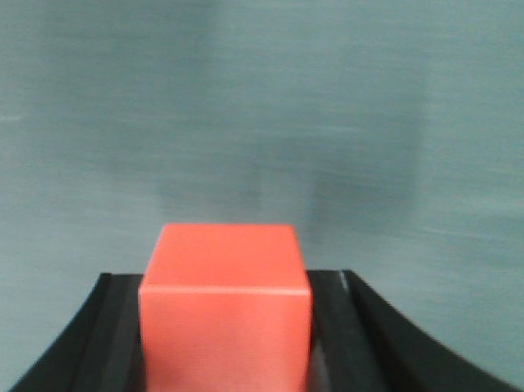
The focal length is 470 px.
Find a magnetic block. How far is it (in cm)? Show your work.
Pixel: (225, 292)
Edges: (140, 321), (310, 321)
Size in the image = 310 - 140 = 170 px
Physical size ≈ 3.4 cm
Depth = focal length * physical size / size in the image = 470 * 3.4 / 170 = 9.4 cm
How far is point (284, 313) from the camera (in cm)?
9.3
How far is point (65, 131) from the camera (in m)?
0.15
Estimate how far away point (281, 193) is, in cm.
15.6
